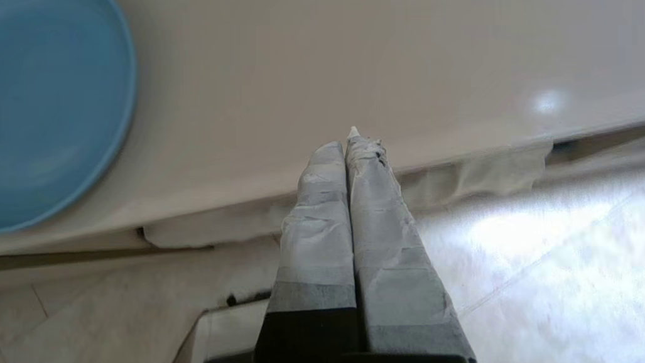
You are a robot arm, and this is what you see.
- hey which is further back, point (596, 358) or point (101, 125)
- point (596, 358)
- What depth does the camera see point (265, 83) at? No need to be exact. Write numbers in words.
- twenty-eight centimetres
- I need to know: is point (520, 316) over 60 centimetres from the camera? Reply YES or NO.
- YES
